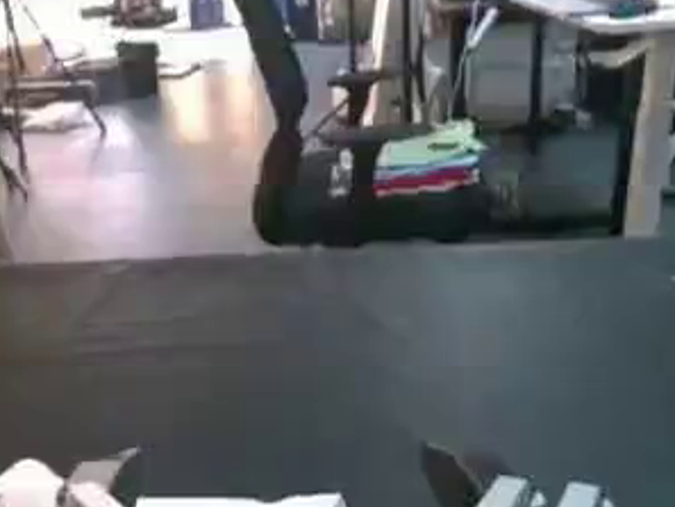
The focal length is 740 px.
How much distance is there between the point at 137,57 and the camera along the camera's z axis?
4989 mm

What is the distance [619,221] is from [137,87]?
3.62 metres

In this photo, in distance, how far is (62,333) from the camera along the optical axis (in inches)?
19.85

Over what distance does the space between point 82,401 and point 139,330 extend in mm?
82

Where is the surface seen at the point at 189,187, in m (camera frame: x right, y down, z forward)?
(-0.671, -0.294, 3.306)

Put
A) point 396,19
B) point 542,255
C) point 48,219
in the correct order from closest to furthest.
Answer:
point 542,255, point 396,19, point 48,219

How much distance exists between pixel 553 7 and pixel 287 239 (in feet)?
2.66

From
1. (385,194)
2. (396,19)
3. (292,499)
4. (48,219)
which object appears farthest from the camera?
(48,219)

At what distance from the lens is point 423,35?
2.38 metres

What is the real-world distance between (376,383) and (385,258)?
6.69 inches

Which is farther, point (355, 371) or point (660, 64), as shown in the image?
point (660, 64)

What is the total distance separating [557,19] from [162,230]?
5.503ft

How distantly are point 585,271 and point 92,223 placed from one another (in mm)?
2718

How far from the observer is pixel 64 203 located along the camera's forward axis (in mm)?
3217

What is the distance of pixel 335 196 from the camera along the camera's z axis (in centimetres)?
166.0

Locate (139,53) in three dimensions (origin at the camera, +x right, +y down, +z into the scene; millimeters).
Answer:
(-1359, -1364, 5005)

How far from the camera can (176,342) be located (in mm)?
486

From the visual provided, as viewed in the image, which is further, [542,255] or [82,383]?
[542,255]

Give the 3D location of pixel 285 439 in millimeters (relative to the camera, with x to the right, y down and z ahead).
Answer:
(-28, 98, 388)

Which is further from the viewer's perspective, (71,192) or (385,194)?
(71,192)

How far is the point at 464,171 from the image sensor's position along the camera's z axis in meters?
1.62

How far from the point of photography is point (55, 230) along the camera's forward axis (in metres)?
2.93

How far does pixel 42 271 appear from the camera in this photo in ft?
2.00
